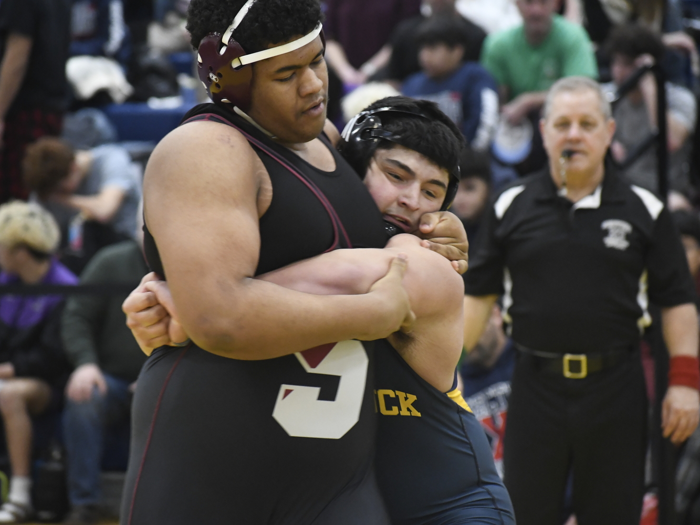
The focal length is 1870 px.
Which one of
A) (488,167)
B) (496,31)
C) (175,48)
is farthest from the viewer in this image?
(175,48)

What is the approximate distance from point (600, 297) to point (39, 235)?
165 inches

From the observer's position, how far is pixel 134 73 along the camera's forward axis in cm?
1723

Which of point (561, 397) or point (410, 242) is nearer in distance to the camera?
point (410, 242)

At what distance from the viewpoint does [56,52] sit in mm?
11516

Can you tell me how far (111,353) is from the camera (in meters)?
10.5

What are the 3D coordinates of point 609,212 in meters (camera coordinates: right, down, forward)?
(1.07, -0.20, 7.72)

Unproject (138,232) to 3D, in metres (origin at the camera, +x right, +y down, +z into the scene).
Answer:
(-1.37, -0.19, 12.09)

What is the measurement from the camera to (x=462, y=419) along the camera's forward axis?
4401 millimetres

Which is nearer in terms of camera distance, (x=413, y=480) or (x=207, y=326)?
(x=207, y=326)

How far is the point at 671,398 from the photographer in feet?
25.2

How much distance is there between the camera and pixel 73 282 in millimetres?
10900

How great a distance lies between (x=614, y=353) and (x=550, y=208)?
0.72m

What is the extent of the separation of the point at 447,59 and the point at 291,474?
952 centimetres

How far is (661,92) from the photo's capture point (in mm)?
9342

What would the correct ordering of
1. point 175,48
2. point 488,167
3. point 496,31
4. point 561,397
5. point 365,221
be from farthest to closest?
point 175,48 → point 496,31 → point 488,167 → point 561,397 → point 365,221

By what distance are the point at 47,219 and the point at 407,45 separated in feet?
14.2

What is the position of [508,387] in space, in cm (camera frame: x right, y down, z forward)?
(82, 65, 972)

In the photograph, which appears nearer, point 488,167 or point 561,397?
point 561,397

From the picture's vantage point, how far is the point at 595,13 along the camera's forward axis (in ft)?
50.0

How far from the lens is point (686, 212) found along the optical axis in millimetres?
10009

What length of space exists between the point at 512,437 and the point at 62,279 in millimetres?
3996

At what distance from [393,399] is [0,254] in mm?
6891
